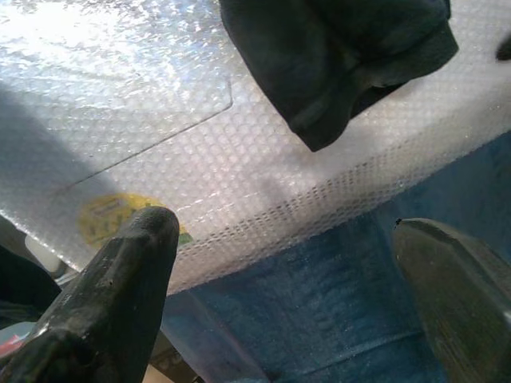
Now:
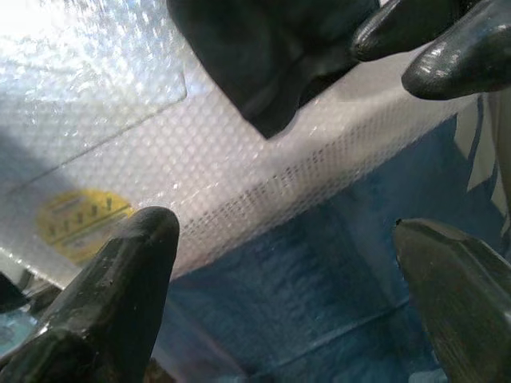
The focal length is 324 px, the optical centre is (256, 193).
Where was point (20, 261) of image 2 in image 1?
[61, 256]
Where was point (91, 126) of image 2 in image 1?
[136, 133]
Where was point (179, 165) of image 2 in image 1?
[219, 174]
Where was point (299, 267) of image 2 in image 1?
[330, 279]
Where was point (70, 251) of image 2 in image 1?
hidden
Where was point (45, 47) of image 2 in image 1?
[97, 55]
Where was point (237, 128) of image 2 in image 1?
[281, 139]
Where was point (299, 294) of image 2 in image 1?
[329, 306]
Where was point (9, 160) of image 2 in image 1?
[57, 163]
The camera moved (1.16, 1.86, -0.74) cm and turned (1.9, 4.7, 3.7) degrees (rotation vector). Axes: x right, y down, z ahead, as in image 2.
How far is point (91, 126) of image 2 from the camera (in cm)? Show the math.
Same point in image 1: (136, 133)
Lens distortion: small
Without the rotation = (136, 133) rotated by (-1.9, -4.7, -3.7) degrees = (102, 151)
Disparity in y = 151 - 126 = 25 px
Pixels from centre = 151 - 193 = -42 px
Depth = (focal length * move down - pixels from centre * move ahead) / disparity = (324 * 1.86 - (-42) * (-0.74)) / 25 = (602.64 - 31.08) / 25 = 571.56 / 25 = 22.9 cm
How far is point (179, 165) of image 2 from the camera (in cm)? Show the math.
Same point in image 1: (219, 174)
Lens distortion: small
Without the rotation = (219, 174) rotated by (-1.9, -4.7, -3.7) degrees = (191, 188)
Disparity in y = 188 - 165 = 23 px
Pixels from centre = 188 - 193 = -5 px
Depth = (focal length * move down - pixels from centre * move ahead) / disparity = (324 * 1.86 - (-5) * (-0.74)) / 23 = (602.64 - 3.7) / 23 = 598.94 / 23 = 26.0 cm
